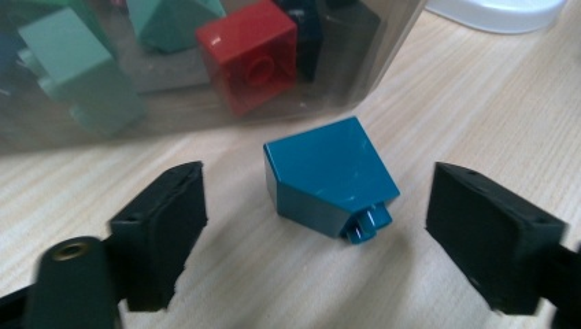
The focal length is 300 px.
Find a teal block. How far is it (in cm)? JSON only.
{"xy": [329, 176], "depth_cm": 8.8}
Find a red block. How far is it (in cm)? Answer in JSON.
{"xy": [250, 58], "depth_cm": 9.5}
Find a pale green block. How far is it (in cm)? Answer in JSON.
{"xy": [78, 76], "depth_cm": 8.9}
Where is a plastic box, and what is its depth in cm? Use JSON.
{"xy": [170, 108], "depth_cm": 11.1}
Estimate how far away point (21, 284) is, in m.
0.099
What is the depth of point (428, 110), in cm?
13.7
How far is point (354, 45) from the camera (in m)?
0.096
